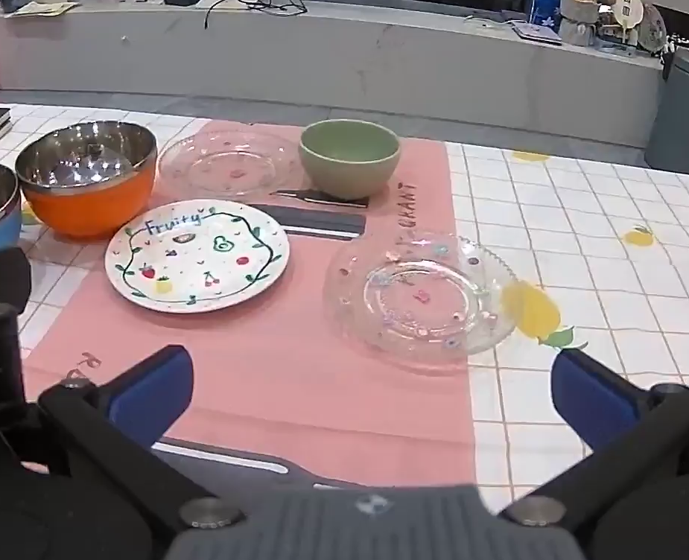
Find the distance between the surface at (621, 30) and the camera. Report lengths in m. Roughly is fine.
It's about 1.58 m away.
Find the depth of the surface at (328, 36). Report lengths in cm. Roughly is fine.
About 159 cm from the camera.
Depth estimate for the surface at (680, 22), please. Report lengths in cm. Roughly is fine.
Maybe 162 cm.
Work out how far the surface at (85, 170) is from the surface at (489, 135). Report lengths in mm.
1427 mm
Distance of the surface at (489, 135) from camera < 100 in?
yes
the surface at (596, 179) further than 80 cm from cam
no
